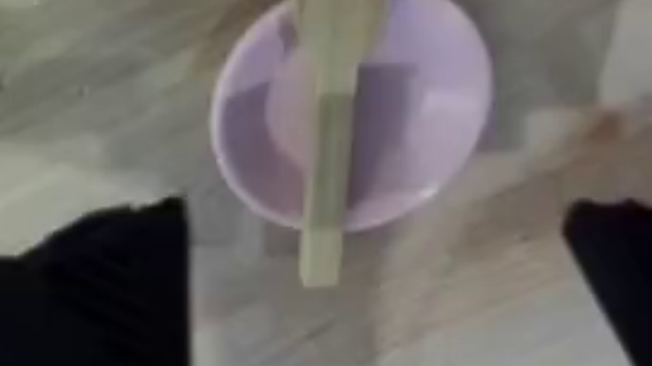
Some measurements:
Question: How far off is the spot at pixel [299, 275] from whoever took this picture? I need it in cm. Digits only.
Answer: 28.8

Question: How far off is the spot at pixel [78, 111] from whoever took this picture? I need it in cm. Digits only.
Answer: 23.7

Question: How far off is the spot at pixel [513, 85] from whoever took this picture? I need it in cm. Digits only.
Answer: 26.9

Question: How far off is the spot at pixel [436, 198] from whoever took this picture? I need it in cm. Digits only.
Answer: 28.5

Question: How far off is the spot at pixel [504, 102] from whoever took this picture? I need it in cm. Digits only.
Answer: 27.2

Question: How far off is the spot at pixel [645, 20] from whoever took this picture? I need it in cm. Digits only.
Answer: 26.9

